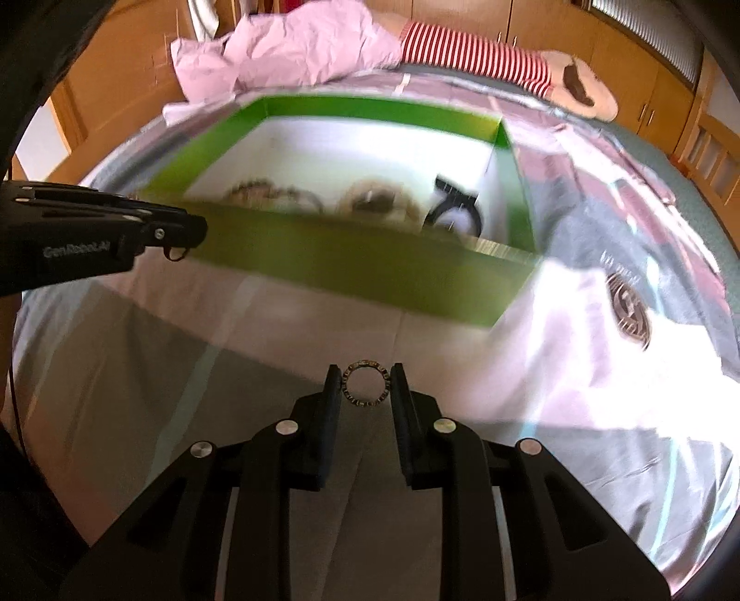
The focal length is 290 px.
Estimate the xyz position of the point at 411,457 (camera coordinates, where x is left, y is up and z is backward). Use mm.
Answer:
(-13, -44, -70)

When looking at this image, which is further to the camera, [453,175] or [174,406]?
[453,175]

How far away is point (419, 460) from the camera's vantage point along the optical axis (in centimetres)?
6.8

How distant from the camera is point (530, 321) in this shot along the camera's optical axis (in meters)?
0.179

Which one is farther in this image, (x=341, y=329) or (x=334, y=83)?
(x=334, y=83)

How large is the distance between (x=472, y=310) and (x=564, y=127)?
58.1cm

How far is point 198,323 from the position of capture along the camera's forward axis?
0.180m

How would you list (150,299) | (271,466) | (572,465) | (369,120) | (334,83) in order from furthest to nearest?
(334,83), (369,120), (150,299), (572,465), (271,466)

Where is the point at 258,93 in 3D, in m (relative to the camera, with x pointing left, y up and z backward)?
(0.217, 0.420, -0.434)

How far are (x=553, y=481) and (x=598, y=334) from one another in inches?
6.86

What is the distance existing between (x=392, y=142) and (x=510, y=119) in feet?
1.092

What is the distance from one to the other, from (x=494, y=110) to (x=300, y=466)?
63.0cm

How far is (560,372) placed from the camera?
6.19 inches

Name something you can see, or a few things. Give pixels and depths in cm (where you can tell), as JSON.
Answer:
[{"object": "pink blanket", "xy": [295, 51]}, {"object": "patterned bed sheet", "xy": [578, 324], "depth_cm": 17.3}, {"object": "studded ring", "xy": [366, 385]}]

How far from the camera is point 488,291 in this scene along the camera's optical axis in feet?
0.483

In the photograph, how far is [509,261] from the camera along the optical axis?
124mm

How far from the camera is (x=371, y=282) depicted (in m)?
0.171

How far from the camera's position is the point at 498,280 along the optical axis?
0.452ft
